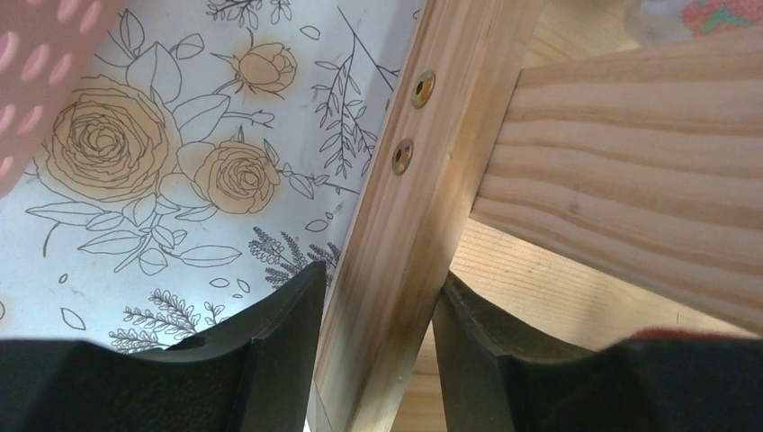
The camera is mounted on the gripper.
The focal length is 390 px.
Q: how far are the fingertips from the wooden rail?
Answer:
About 40mm.
